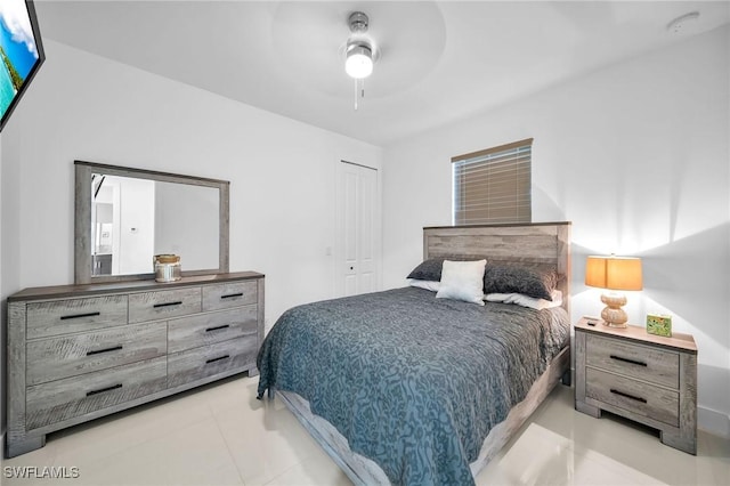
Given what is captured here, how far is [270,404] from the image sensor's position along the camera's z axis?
7.19ft

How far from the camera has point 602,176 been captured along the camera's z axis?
236 cm

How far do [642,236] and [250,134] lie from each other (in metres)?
3.58

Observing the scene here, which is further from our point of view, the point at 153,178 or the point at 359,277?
the point at 359,277

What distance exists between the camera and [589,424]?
1.94 meters

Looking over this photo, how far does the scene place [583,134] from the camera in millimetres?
2455

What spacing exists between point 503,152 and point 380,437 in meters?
2.89

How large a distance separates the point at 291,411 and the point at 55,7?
297 cm

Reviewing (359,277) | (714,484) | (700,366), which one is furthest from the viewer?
(359,277)

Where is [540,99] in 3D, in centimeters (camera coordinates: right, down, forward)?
(165, -135, 270)

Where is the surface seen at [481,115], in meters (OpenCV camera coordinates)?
(1.28, -1.39, 3.13)

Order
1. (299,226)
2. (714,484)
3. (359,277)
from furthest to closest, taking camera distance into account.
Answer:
(359,277) → (299,226) → (714,484)

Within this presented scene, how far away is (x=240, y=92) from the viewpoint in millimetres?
2734

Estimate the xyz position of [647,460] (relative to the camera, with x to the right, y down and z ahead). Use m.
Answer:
(1.61, 1.24, 1.63)

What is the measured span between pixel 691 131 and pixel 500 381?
87.4 inches

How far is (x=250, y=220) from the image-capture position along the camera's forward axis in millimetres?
3008

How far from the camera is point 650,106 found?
6.99 ft

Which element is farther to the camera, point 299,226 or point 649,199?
point 299,226

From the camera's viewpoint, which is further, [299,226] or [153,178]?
[299,226]

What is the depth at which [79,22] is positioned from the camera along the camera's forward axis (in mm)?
1869

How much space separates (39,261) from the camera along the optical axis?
78.6 inches

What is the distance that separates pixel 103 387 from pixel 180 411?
1.70 ft

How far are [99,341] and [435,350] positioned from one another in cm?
219
